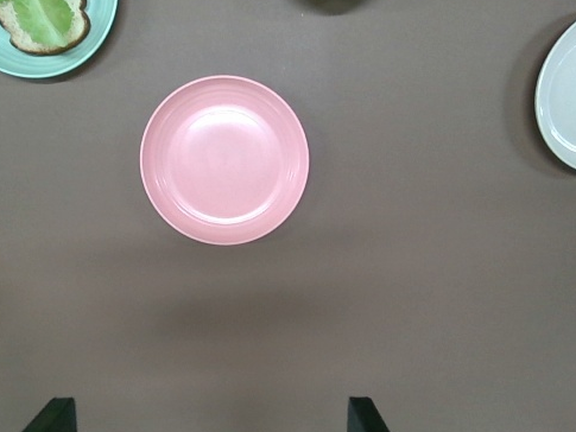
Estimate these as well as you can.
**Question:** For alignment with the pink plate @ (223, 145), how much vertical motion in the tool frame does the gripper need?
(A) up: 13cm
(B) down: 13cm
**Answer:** A

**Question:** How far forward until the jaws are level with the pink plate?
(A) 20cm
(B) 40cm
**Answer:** B

